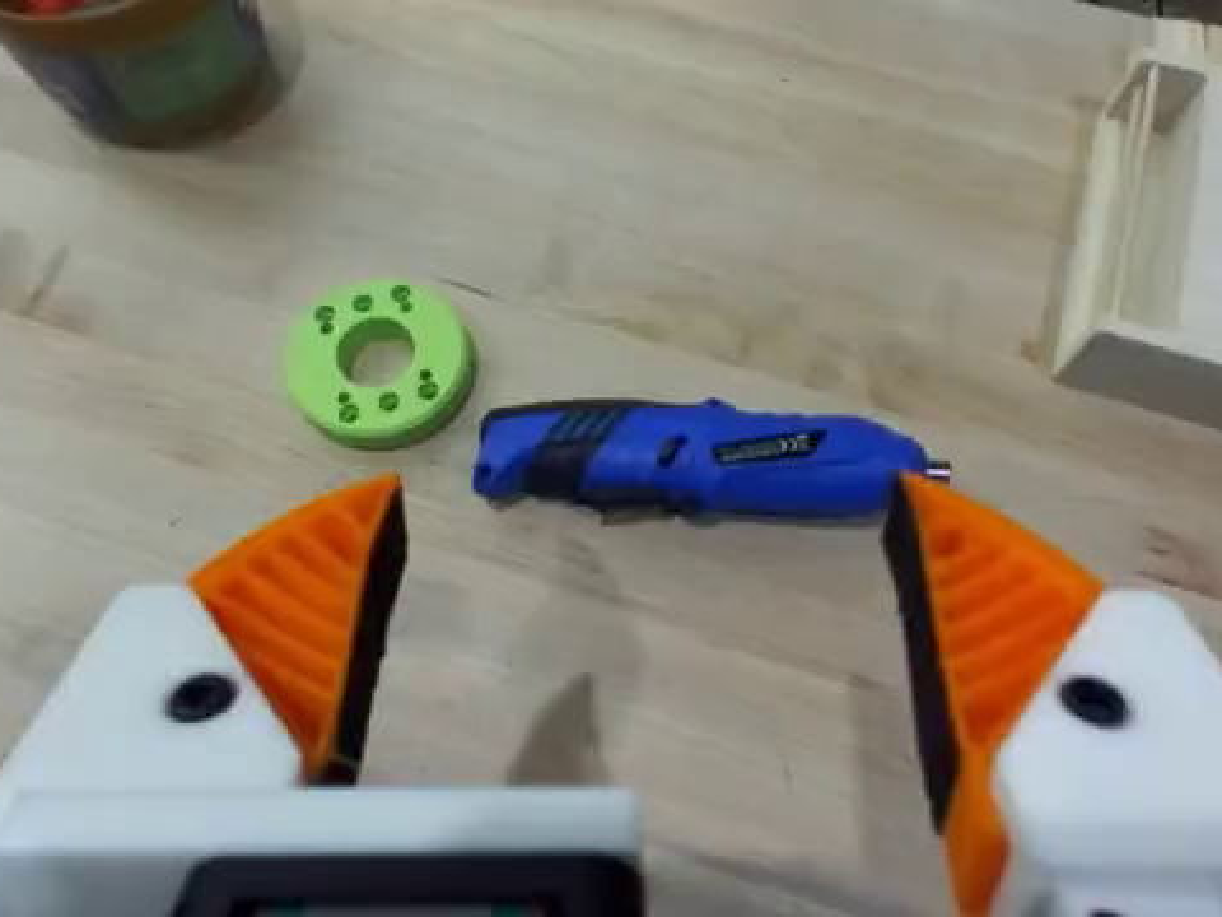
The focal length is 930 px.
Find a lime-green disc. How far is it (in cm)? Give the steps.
Pixel: (385, 416)
Opposite edges: (286, 364), (474, 364)
Span in pixels = 474 - 286 = 188 px
Real span ≈ 9.1 cm
Depth = focal length · real span / span in pixels = 930 · 9.1 / 188 = 45.0 cm
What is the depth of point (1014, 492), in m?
0.450
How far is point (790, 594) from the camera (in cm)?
42.9
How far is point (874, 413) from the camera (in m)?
0.467
